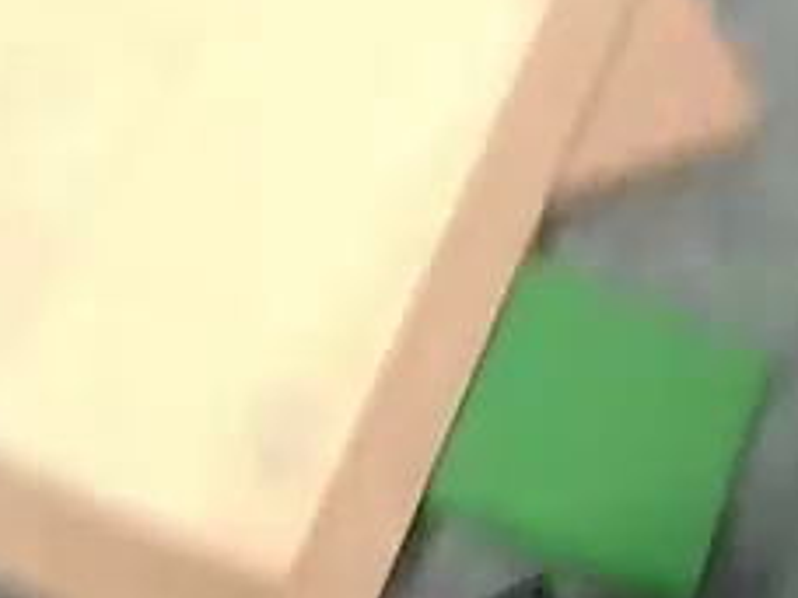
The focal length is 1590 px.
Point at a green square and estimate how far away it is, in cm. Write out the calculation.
Location: (603, 431)
Opposite edges: (474, 381), (734, 485)
Apparent span = sqrt((734 - 474)**2 + (485 - 381)**2) = 280 px
Physical span ~ 3.5 cm
Depth = focal length * physical span / apparent span = 1590 * 3.5 / 280 = 19.9 cm
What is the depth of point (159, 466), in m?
0.183
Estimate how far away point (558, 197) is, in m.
0.214
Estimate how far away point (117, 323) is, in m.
0.187
